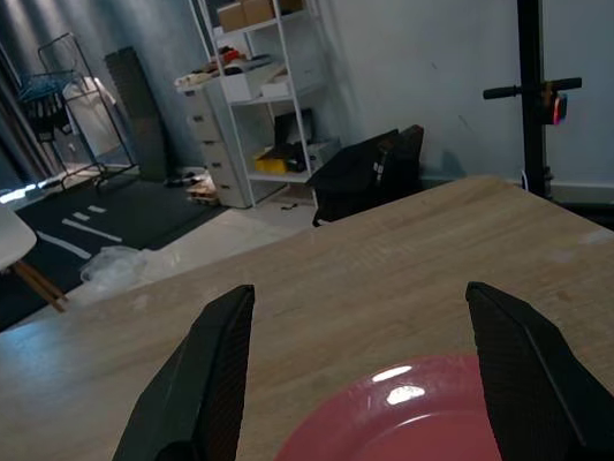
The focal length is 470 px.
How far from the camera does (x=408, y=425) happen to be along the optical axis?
29.3 cm

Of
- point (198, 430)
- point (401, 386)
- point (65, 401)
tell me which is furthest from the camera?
point (65, 401)

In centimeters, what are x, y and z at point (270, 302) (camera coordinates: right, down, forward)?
(-3.8, 7.5, 48.9)

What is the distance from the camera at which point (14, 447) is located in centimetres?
39.2

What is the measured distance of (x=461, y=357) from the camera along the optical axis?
12.59 inches

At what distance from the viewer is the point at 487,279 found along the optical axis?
0.425 meters

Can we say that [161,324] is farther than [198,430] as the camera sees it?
Yes

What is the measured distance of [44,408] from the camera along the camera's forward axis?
43.0cm

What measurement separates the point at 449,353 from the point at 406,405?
0.071 meters

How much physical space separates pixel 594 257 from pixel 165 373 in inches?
17.02

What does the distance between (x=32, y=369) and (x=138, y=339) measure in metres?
0.116

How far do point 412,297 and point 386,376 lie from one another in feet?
0.411

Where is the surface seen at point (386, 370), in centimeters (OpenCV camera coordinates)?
(5.6, 9.8, 32.5)

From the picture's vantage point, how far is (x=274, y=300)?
0.489m

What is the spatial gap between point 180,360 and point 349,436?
23.8 centimetres

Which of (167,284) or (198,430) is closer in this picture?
(198,430)

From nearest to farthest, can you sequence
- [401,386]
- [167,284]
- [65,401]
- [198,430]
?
1. [198,430]
2. [401,386]
3. [65,401]
4. [167,284]

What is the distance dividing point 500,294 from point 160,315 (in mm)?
478

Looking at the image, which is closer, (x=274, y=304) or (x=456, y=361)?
(x=456, y=361)

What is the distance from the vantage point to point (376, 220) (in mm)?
587

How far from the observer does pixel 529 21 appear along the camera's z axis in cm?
113.8

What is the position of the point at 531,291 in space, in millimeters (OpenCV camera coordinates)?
(191, 51, 393)

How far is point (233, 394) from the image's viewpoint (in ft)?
0.272
